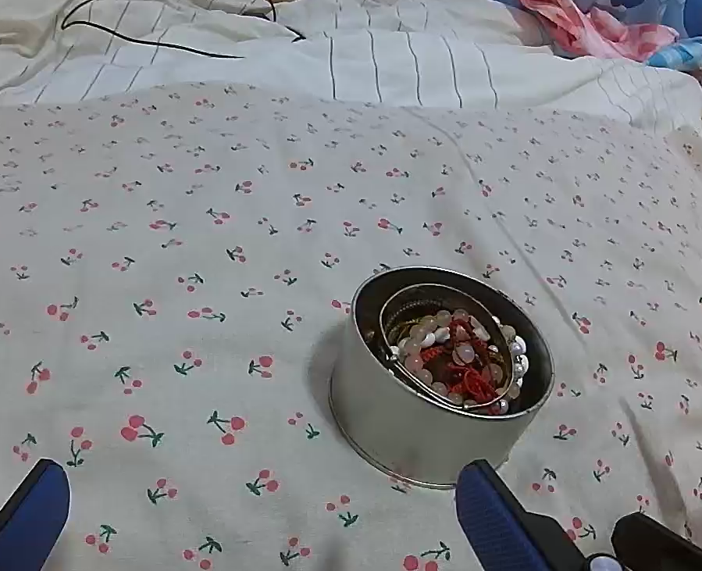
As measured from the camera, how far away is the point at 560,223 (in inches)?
14.75

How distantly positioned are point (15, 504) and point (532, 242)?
1.130ft

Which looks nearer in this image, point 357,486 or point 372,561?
point 372,561

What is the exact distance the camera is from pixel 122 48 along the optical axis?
542 mm

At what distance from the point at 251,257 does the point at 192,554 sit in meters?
0.17

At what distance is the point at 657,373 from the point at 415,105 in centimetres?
41.2

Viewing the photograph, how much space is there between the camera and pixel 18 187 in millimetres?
292

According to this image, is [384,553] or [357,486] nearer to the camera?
[384,553]

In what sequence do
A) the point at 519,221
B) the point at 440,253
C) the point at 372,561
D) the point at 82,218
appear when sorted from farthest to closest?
the point at 519,221 → the point at 440,253 → the point at 82,218 → the point at 372,561

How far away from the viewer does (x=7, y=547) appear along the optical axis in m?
0.06

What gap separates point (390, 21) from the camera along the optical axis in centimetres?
70.1

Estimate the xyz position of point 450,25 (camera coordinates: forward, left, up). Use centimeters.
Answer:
(76.9, -19.7, 46.6)

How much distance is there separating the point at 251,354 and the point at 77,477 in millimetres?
98

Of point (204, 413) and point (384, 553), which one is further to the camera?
point (204, 413)

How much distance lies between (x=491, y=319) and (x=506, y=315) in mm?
16

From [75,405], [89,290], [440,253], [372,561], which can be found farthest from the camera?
[440,253]

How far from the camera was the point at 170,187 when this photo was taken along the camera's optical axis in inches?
12.31

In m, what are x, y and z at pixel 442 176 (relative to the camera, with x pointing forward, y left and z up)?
(0.384, -0.076, 0.089)

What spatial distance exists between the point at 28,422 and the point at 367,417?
5.75 inches

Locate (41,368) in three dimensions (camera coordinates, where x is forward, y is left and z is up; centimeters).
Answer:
(18.6, 14.1, -3.6)

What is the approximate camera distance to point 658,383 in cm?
24.1

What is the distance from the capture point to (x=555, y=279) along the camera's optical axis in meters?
0.31

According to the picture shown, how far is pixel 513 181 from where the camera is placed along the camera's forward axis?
40.4 centimetres
